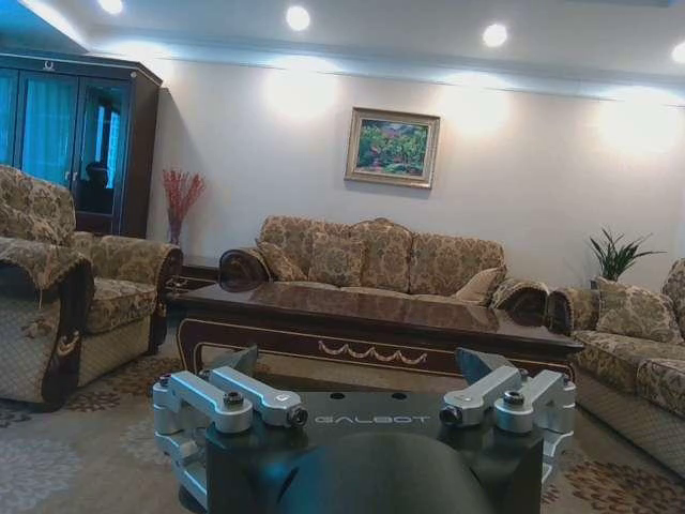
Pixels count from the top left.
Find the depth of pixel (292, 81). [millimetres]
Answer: 3799
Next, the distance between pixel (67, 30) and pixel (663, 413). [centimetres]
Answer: 489
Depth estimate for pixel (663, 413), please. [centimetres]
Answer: 174
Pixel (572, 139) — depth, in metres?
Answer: 3.69
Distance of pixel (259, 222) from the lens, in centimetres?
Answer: 387
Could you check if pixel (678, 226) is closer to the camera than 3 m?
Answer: No
